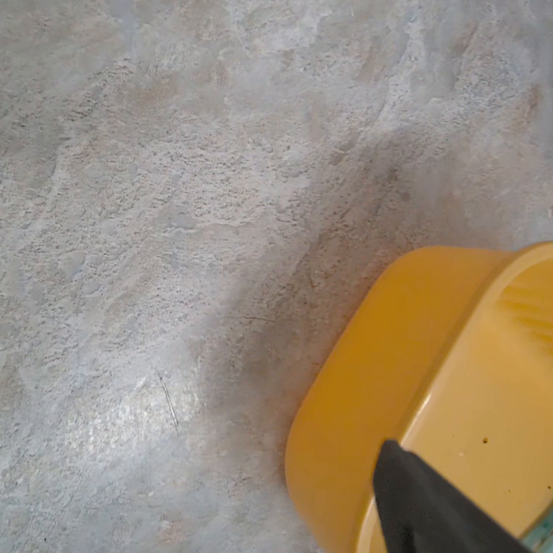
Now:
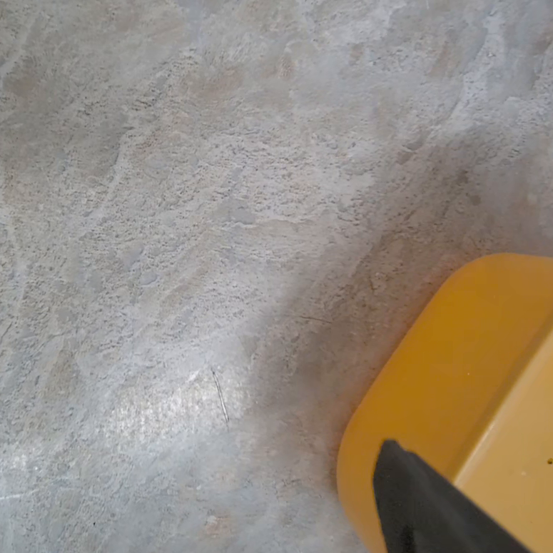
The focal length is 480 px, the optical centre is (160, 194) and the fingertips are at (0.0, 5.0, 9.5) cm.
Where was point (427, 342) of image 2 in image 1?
[364, 335]
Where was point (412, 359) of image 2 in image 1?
[351, 352]
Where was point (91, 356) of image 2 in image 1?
[36, 369]
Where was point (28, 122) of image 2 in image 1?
out of view
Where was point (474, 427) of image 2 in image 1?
[405, 414]
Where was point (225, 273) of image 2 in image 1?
[169, 279]
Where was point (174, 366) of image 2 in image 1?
[121, 374]
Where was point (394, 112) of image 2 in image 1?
[326, 115]
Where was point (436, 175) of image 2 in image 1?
[367, 174]
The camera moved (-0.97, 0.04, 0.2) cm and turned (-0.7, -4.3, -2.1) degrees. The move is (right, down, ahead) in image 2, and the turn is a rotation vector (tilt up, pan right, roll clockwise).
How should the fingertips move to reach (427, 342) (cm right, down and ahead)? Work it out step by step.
Match in image 1: (364, 335)
Lens distortion: small
With the camera's turn undone = (364, 335) rotated by (0.7, 4.3, 2.1) degrees = (402, 342)
Disparity in x = 402 - 427 = -25 px
Pixels from centre = 402 - 160 = 242 px
Depth = (focal length × move right - pixels from centre × move ahead) / disparity = (480 × (-0.97) - 242 × 0.2) / (-25) = (-465.6 - 48.4) / (-25) = -514 / (-25) = 20.6 cm
Right of the camera ≈ 11.5 cm
Down from the camera ≈ 6.0 cm
From the fingertips = (right, down, depth) - fingertips = (11.5, 6.0, 20.6) - (0.0, 5.0, 9.5) = (11.5, 1.0, 11.1) cm
Between the fingers? no
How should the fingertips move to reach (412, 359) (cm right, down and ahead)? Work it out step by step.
Match in image 1: (351, 352)
Lens distortion: small
With the camera's turn undone = (351, 352) rotated by (0.7, 4.3, 2.1) degrees = (387, 358)
Disparity in x = 387 - 412 = -25 px
Pixels from centre = 387 - 160 = 227 px
Depth = (focal length × move right - pixels from centre × move ahead) / disparity = (480 × (-0.97) - 227 × 0.2) / (-25) = (-465.6 - 45.4) / (-25) = -511 / (-25) = 20.4 cm
Right of the camera ≈ 10.8 cm
Down from the camera ≈ 6.6 cm
From the fingertips = (right, down, depth) - fingertips = (10.8, 6.6, 20.4) - (0.0, 5.0, 9.5) = (10.8, 1.6, 10.9) cm
Between the fingers? no
